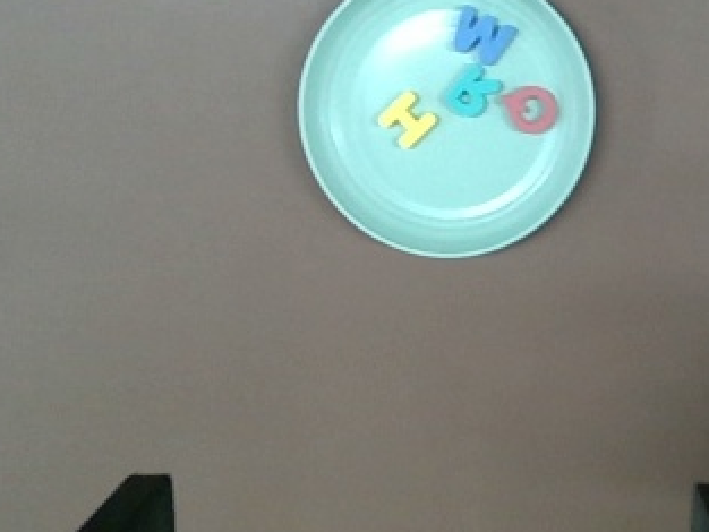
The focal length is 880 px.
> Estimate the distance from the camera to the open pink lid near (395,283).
I can't tell, because I don't see any open pink lid.
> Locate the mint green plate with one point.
(440,195)
